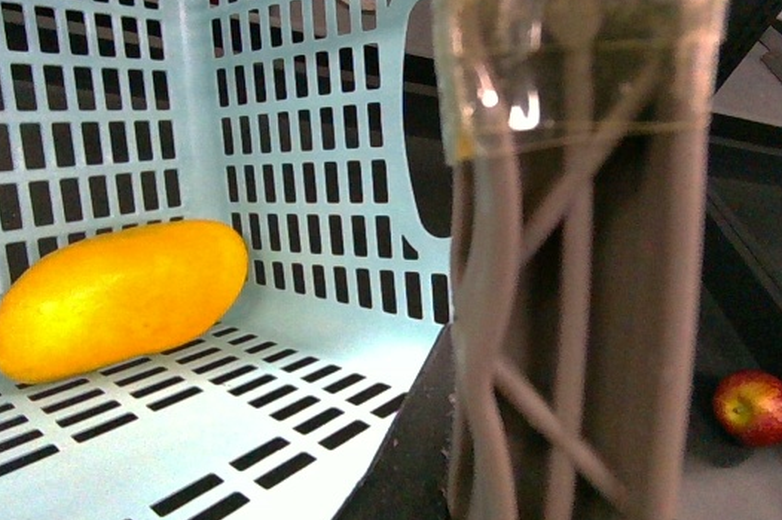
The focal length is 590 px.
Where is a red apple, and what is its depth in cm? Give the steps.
Position in the image: (755, 407)
Edges: (755, 370), (755, 447)
Size in pixels = 447 - 370 = 77 px
Physical size ≈ 8.2 cm
Depth = focal length × physical size / size in pixels = 590 × 8.2 / 77 = 62.8 cm
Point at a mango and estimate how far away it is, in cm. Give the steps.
Position in the image: (119, 299)
Edges: (99, 234), (133, 358)
Size in pixels = √((133 - 99)² + (358 - 234)²) = 129 px
Physical size ≈ 5.9 cm
Depth = focal length × physical size / size in pixels = 590 × 5.9 / 129 = 27.0 cm
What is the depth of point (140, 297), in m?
0.268
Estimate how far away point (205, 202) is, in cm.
33.2
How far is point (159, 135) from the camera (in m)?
0.318
